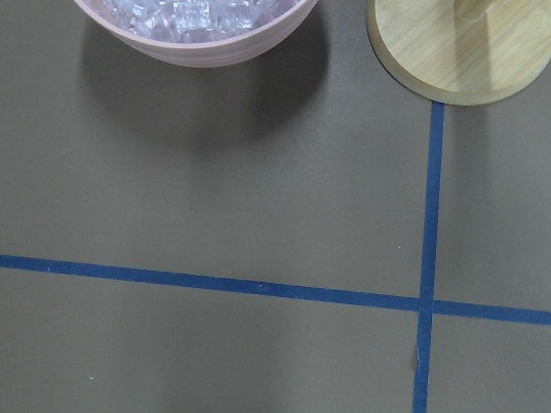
the surface at (470, 307) distance from viewpoint: 35.3 cm.
lens-to-surface at (207, 57) distance: 31.5 cm.
the surface at (532, 75) depth estimate: 37.3 cm.
more remote of the surface at (206, 11) and the surface at (353, 26): The surface at (353, 26).
viewer distance to the surface at (126, 271): 36.3 cm.
the surface at (500, 55) depth (from camera): 37.4 cm.
distance from the surface at (206, 11) to the surface at (353, 26): 12.7 cm.
Euclidean distance the surface at (126, 271) to the surface at (470, 307): 26.1 cm.
